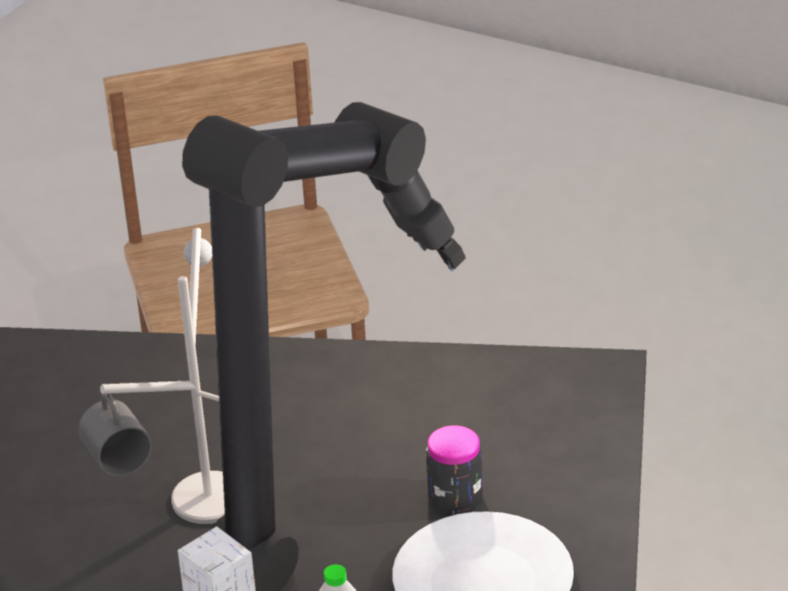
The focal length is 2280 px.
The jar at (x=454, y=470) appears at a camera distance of 336 centimeters.
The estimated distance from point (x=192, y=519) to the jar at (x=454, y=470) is 40 centimeters.
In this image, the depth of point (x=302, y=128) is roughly 299 centimeters.
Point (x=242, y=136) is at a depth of 285 centimeters.
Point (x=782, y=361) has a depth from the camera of 510 centimeters.
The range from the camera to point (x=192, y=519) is 342 centimeters.
